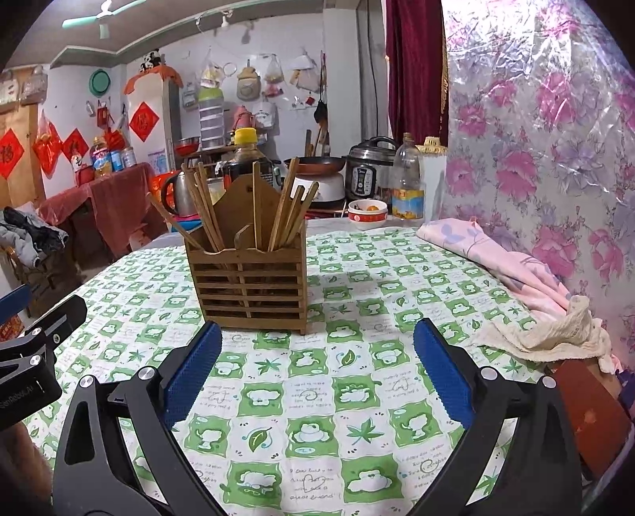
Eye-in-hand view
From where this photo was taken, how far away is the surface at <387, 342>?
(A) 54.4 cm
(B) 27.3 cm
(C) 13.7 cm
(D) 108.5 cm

B

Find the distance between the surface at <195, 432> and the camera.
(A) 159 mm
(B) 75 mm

A

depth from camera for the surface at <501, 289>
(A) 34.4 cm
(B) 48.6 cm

A

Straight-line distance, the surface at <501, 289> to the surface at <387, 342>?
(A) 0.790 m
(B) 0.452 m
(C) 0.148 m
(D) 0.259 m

D

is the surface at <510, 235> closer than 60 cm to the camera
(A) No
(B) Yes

B

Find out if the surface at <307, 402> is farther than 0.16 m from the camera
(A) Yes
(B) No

A

